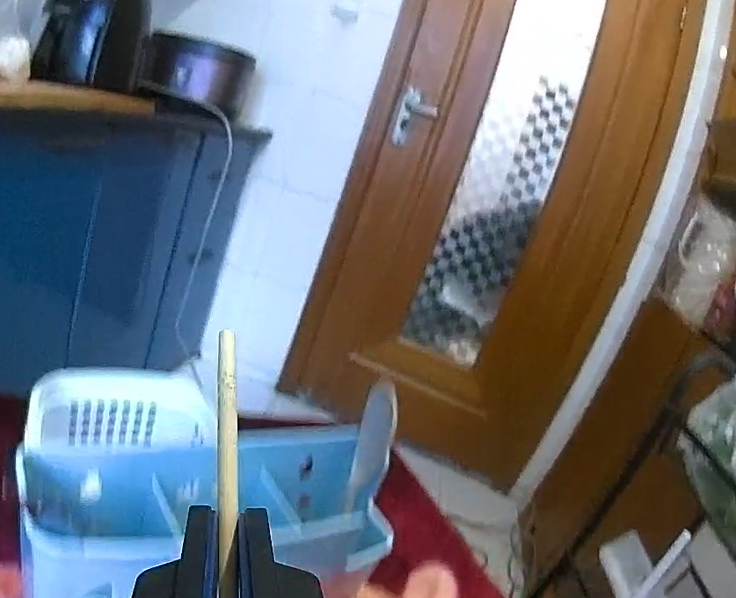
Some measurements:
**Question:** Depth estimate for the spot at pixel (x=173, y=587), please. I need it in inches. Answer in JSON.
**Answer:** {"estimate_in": 3.2}

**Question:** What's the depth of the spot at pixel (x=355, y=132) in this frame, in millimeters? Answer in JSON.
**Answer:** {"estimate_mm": 1546}

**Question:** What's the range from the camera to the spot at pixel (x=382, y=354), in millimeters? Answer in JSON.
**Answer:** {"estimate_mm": 1693}

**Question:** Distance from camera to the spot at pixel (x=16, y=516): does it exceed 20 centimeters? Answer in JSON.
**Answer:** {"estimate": true}

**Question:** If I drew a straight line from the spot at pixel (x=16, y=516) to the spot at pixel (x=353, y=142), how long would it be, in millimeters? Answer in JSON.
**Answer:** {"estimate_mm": 1417}

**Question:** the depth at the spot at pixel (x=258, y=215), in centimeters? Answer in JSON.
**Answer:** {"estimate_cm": 163.8}

